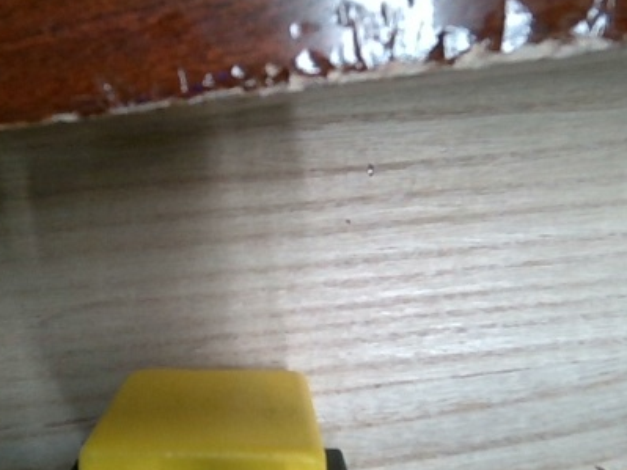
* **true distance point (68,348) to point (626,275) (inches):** 6.5
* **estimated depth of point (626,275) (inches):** 7.5
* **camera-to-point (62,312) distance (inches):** 6.5
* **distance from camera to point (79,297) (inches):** 6.5
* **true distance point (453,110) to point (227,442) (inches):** 4.3
